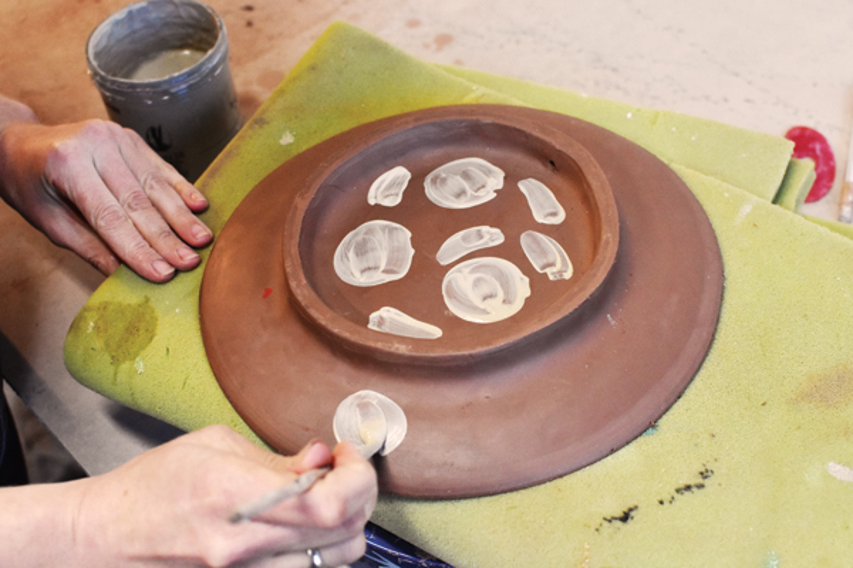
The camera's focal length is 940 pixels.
[request] For this image, determine the depth of the brown clay plate near [491, 388]. (Unit: millimetres)
[reply] ~538 millimetres
[request] How wide is the brown clay plate near [491, 388] from the gripper's point of view? (Unit: millimetres)
[reply] ~300 millimetres
